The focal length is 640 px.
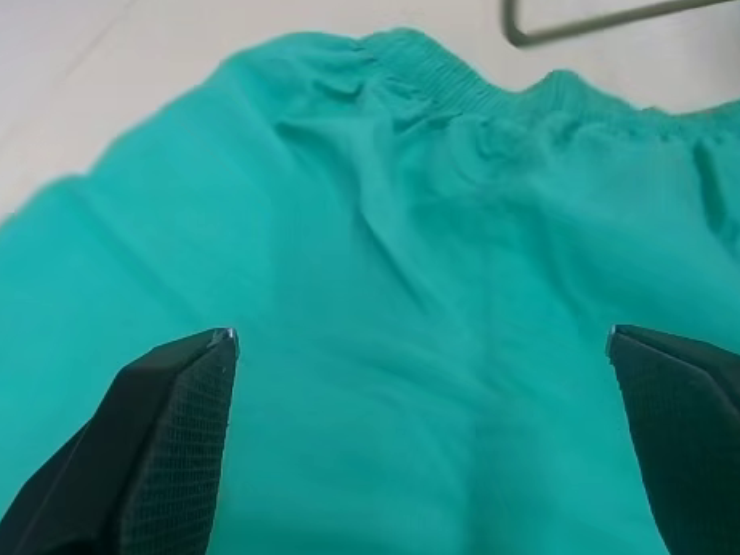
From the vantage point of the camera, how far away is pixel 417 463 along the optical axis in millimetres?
172

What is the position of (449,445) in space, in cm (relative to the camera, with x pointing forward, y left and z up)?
(17.6, -2.2, -4.7)

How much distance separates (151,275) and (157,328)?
2.3 centimetres

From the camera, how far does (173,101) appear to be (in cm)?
28.3

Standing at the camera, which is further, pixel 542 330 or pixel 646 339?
pixel 542 330

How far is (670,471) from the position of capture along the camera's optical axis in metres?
0.082

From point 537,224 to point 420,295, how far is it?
0.162ft

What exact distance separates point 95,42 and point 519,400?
325mm

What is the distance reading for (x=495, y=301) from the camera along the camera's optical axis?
210 millimetres

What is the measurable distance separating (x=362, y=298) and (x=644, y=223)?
0.101 meters

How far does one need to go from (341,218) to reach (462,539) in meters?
0.125

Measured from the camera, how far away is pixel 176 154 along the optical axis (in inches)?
10.27

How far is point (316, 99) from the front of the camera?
28.0 centimetres

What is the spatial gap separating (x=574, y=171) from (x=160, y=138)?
169 millimetres

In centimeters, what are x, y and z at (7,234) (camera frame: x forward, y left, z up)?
(23.4, 13.6, 1.6)

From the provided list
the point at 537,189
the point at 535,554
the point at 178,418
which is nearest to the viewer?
the point at 178,418

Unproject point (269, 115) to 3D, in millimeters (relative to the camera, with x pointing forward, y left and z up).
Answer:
(276, 44, 70)

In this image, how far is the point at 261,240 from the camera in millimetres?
232

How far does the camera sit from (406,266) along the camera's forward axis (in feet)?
0.724

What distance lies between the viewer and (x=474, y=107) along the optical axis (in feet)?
0.925

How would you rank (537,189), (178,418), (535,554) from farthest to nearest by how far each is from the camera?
(537,189)
(535,554)
(178,418)

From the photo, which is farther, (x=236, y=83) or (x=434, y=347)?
(x=236, y=83)

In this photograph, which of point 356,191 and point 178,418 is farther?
point 356,191
